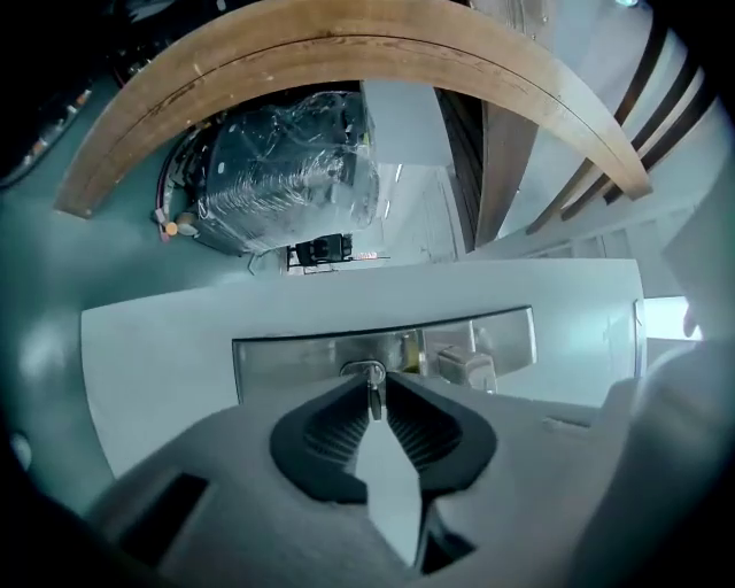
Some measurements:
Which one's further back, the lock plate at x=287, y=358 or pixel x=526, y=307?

Pixel x=526, y=307 is the farther one.

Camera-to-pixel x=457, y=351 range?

Roughly 0.132 meters.

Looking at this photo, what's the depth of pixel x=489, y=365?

Roughly 0.108 meters.

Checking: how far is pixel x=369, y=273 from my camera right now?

The camera is 0.158 meters from pixel x=369, y=273.

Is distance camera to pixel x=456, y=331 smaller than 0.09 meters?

No.

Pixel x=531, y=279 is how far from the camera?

Roughly 0.174 meters.

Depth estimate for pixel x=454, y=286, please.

The camera is 0.162 meters from pixel x=454, y=286.

